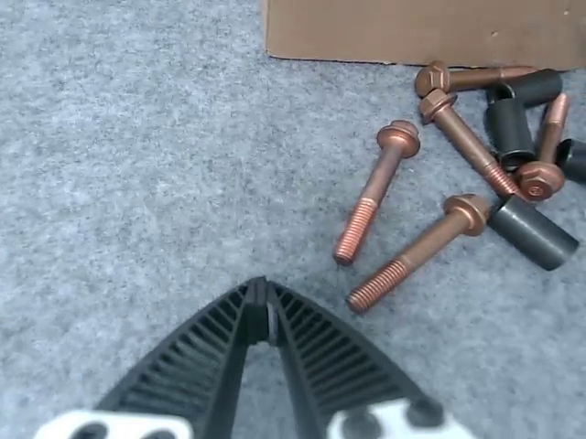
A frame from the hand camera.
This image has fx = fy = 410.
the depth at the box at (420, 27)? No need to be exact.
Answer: Approx. 21 centimeters
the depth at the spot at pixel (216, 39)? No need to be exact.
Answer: Approx. 23 centimeters
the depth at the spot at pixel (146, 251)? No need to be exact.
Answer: Approx. 17 centimeters
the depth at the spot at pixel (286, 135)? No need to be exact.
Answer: Approx. 20 centimeters
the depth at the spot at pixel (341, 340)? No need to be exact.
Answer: Approx. 10 centimeters
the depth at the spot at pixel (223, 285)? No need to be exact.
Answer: Approx. 17 centimeters
